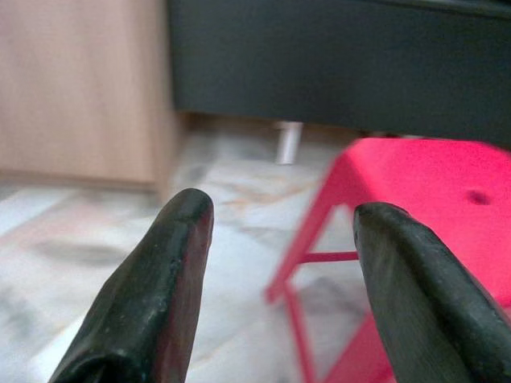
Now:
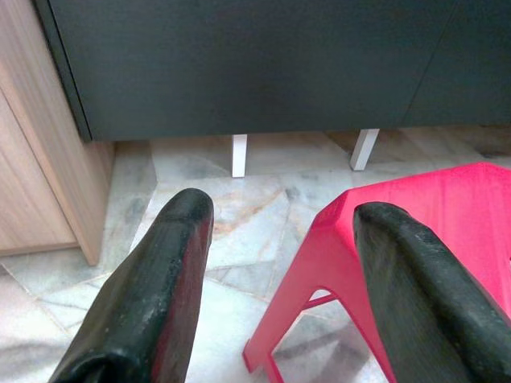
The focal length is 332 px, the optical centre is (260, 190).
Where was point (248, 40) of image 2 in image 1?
[310, 45]
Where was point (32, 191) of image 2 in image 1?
[135, 135]
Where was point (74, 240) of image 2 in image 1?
[153, 181]
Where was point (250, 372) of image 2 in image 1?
[270, 303]
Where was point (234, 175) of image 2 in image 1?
[281, 162]
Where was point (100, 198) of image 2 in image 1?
[174, 158]
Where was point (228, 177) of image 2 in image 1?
[275, 163]
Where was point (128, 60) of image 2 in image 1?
[217, 50]
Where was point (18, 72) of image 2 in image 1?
[148, 46]
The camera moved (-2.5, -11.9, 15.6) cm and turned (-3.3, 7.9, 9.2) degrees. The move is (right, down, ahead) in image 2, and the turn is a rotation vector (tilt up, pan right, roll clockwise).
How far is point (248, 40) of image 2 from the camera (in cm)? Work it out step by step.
Same point in image 1: (310, 45)
Lens distortion: small
Without the rotation = (310, 45) rotated by (3.3, -7.9, -9.2) degrees = (239, 20)
Shift in y = 20 - 40 = -20 px
Pixels from centre = 20 - 190 = -170 px
Depth = (focal length × move down - pixels from centre × move ahead) / shift = (332 × (-11.9) - (-170) × 15.6) / (-20) = (-3950.8 - (-2652)) / (-20) = -1298.8 / (-20) = 64.9 cm
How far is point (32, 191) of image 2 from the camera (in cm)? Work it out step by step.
Same point in image 1: (135, 135)
Lens distortion: small
Without the rotation = (135, 135) rotated by (3.3, -7.9, -9.2) degrees = (68, 137)
Shift in y = 137 - 191 = -54 px
Pixels from centre = 137 - 190 = -53 px
Depth = (focal length × move down - pixels from centre × move ahead) / shift = (332 × (-11.9) - (-53) × 15.6) / (-54) = (-3950.8 - (-826.8)) / (-54) = -3124 / (-54) = 57.9 cm
